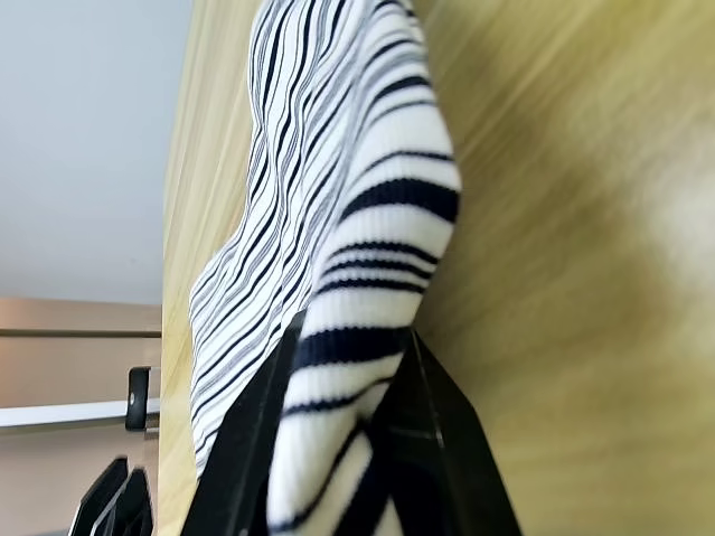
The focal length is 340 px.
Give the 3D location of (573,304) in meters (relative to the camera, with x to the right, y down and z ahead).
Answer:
(0.049, 0.008, 0.076)

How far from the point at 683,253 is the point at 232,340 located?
22.4 centimetres

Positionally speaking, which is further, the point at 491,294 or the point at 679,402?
the point at 491,294

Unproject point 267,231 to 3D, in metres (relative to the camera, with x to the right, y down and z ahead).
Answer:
(-0.052, -0.021, 0.198)

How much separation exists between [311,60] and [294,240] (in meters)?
0.09

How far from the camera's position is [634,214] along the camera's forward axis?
68 millimetres

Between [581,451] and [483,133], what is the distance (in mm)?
84

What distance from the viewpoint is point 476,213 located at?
99mm

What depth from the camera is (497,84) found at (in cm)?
9.7

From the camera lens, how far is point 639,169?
68 mm

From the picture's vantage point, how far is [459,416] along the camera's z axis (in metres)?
0.07

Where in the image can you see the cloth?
(367, 224)

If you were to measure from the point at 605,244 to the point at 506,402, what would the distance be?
4.5 cm

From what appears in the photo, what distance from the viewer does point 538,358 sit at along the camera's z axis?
0.269ft

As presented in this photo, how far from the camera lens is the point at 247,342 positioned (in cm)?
20.8

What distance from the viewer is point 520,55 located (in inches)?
3.60

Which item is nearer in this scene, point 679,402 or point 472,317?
point 679,402

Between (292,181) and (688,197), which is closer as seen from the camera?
(688,197)
